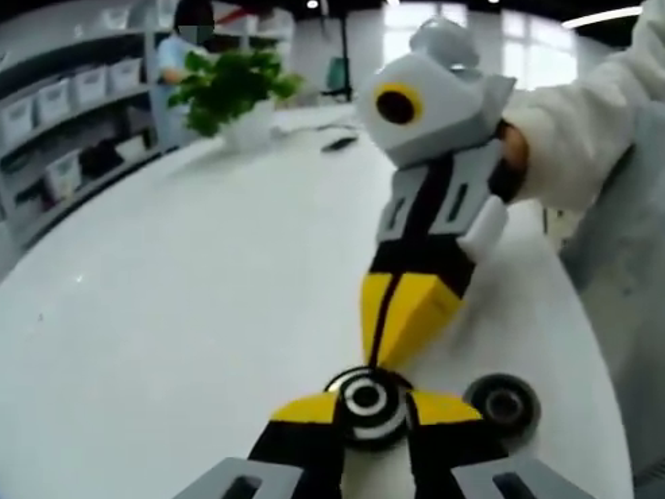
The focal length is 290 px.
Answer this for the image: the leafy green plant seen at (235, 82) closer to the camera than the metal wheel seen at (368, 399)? nope
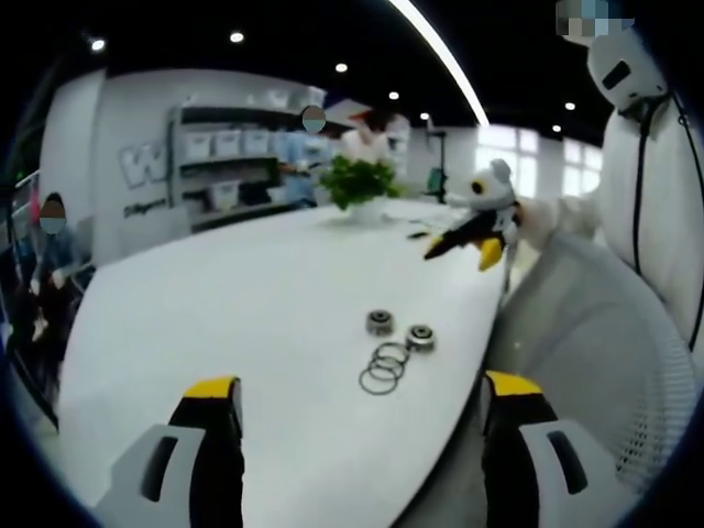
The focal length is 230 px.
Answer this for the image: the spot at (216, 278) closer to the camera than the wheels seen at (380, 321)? nope
